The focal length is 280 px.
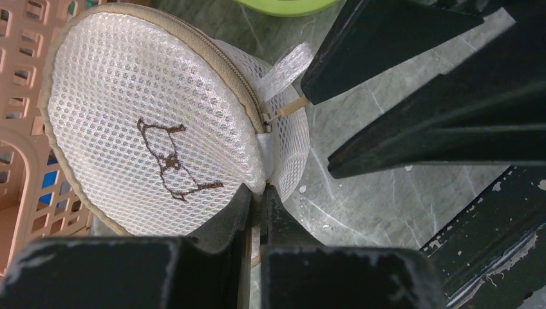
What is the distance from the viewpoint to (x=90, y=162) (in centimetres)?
17.7

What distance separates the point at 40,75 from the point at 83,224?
177mm

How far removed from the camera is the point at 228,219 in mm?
93

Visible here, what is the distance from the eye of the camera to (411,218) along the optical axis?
11.09 inches

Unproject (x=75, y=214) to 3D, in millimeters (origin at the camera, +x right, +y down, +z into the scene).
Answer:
(-196, 58, 274)

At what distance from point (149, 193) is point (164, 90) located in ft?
0.24

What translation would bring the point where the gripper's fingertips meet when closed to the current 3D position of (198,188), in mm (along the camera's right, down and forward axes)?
(-36, 1, 11)

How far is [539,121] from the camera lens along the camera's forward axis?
67 mm

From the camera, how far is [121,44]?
0.435 ft

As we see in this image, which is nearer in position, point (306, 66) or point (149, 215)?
point (306, 66)

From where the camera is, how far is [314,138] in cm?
27.4

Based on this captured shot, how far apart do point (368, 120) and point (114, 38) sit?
21.7 cm

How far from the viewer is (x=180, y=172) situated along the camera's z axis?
15.9cm

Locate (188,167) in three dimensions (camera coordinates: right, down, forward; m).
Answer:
(-0.047, 0.006, 0.155)

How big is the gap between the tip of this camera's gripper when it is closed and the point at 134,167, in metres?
0.08

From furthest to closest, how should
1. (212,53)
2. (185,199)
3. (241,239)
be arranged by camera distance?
(185,199) > (212,53) > (241,239)

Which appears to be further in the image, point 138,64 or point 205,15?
point 205,15

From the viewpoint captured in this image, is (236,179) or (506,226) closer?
(236,179)

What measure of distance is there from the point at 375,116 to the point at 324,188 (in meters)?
0.09

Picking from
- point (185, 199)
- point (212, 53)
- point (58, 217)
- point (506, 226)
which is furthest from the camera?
point (506, 226)

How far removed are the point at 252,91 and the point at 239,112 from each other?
12mm

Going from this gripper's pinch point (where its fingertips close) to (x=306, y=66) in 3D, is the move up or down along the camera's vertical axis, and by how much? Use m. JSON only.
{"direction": "up", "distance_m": 0.057}

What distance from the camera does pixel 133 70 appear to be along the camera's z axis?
0.448ft

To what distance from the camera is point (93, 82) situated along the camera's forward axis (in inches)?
5.90

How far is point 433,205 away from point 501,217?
0.07 metres

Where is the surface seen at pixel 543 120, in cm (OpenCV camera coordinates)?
(6.5, -0.9, 6.6)

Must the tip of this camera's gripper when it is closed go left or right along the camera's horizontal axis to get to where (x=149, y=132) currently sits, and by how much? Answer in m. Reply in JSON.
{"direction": "left", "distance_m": 0.062}
